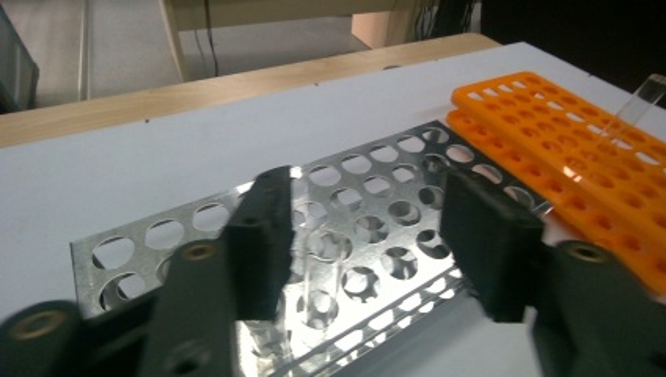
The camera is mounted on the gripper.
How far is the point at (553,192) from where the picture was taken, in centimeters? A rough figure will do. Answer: 29 centimeters.
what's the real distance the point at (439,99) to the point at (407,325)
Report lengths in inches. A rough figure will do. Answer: 12 inches.
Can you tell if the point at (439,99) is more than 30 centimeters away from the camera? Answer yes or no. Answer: Yes.
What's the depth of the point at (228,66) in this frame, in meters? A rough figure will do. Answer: 1.81 meters.
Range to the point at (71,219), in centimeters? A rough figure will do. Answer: 26 centimeters.
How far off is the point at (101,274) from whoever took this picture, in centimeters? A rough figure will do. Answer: 15 centimeters.
